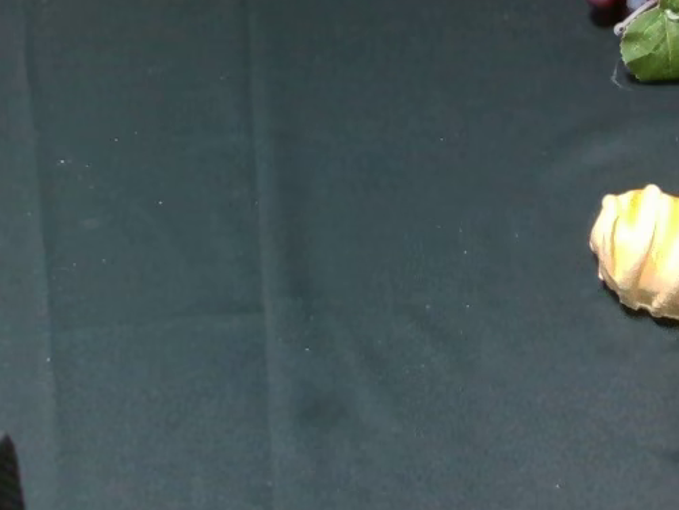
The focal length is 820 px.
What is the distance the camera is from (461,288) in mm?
416

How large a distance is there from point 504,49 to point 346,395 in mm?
243

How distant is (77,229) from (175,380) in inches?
4.12

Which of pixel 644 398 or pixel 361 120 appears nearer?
pixel 644 398

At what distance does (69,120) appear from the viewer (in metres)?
0.474

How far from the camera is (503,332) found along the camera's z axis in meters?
0.402

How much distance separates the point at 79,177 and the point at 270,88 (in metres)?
0.121

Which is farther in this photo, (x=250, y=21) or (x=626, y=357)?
(x=250, y=21)

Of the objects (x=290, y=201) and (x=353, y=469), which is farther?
(x=290, y=201)

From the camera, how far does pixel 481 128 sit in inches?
18.55

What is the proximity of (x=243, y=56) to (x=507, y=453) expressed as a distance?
0.281 metres

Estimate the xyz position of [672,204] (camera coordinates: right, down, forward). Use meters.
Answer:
(0.159, -0.024, 0.400)

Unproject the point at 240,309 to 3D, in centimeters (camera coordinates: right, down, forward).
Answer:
(-4.9, 2.7, 40.9)

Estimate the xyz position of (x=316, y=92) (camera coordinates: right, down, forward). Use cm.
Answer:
(-1.4, -9.5, 48.6)

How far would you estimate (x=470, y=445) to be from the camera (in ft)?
1.221

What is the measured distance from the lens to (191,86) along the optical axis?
1.602 feet

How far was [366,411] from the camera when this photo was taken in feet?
1.249

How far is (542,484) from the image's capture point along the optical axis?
36.3 centimetres

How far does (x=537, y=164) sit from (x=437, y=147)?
2.19 inches

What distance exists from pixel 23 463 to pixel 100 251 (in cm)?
11.4

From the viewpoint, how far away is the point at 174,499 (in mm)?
359
